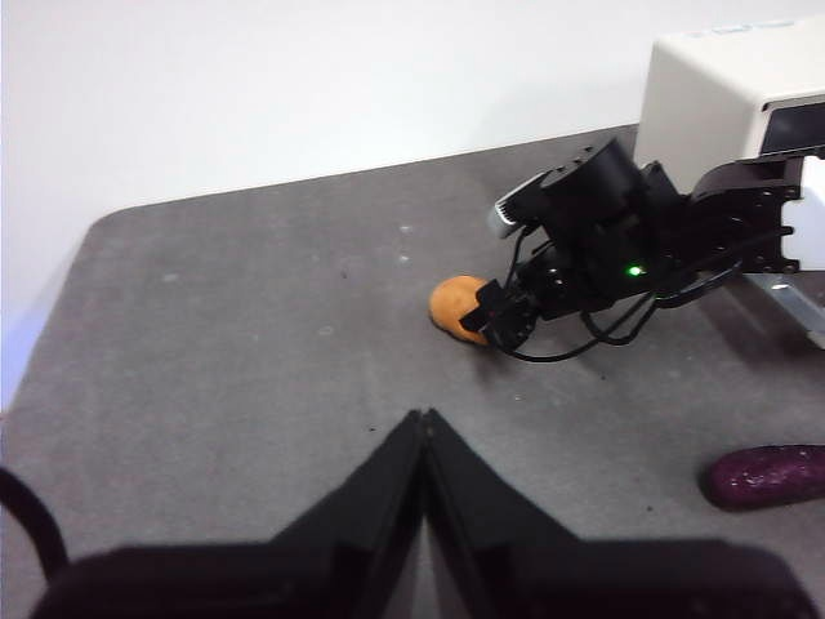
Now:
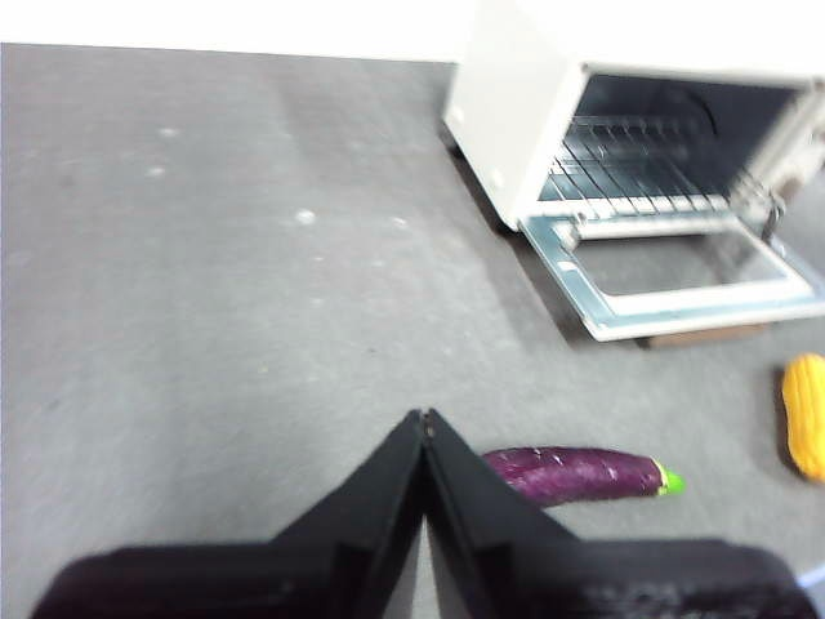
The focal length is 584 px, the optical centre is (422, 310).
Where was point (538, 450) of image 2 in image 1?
[783, 450]
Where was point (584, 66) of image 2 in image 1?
[765, 106]
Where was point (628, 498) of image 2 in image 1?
out of view
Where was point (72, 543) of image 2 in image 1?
hidden
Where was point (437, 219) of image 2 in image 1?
hidden
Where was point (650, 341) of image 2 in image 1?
out of view
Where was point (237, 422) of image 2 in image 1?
[504, 439]
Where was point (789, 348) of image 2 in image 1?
out of view
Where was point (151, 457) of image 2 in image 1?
hidden
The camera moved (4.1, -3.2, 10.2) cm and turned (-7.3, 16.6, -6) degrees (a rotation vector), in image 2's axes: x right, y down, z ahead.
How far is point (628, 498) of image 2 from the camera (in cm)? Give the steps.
Same point in image 1: out of view, so can't triangulate
Depth by eye ≈ 41.8 cm
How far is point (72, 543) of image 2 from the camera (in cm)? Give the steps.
Same point in image 1: hidden, so can't triangulate
Depth by eye ≈ 32.6 cm
